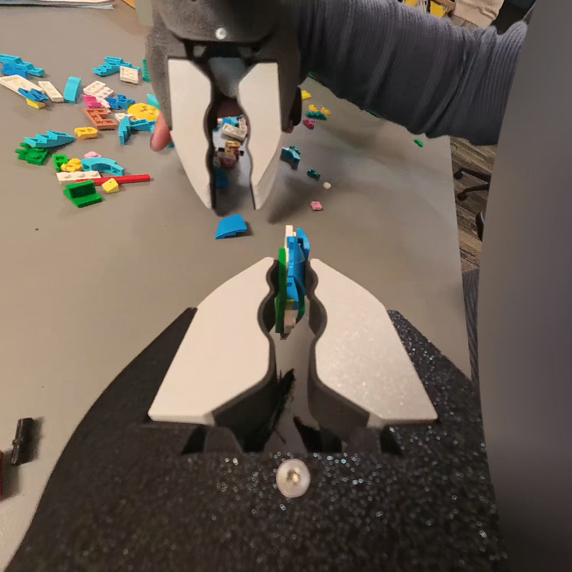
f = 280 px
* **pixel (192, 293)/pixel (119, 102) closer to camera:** pixel (192, 293)
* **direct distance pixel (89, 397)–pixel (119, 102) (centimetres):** 26.1
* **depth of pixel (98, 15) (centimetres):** 35.7
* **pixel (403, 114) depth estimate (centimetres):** 30.3
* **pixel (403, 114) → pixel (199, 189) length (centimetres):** 24.5
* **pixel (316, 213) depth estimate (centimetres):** 27.2
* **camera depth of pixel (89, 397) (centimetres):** 13.1
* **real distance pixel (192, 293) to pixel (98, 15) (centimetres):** 42.9
